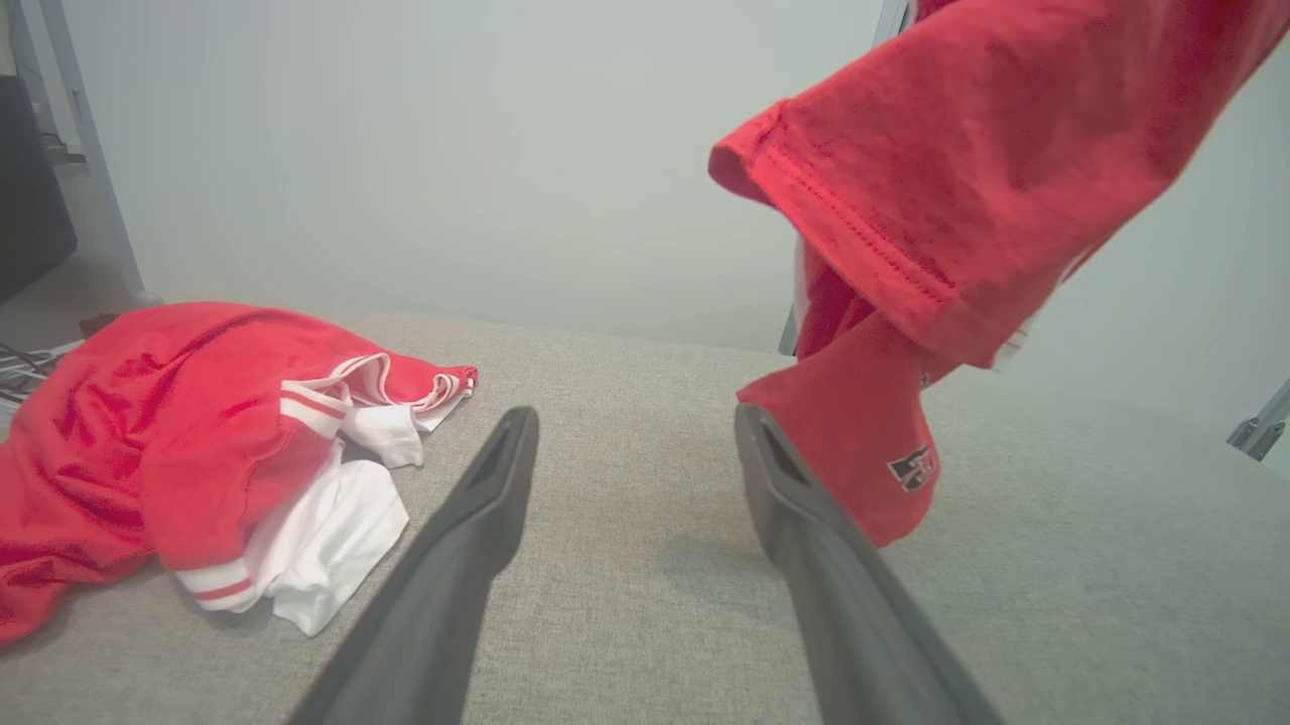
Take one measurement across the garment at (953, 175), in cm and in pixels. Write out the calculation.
True span: about 9.0 cm
Edges: (825, 80), (1078, 269)
Span in pixels = sqrt((1078 - 825)^2 + (269 - 80)^2) = 316 px
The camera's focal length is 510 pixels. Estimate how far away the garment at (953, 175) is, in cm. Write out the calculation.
Distance = focal length * true span / span in pixels = 510 * 9.0 / 316 = 14.5 cm
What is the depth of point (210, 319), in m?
0.30
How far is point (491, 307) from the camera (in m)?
0.71
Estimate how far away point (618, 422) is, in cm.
34.4
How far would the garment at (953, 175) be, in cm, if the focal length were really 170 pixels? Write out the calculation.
Distance = focal length * true span / span in pixels = 170 * 9.0 / 316 = 4.8 cm
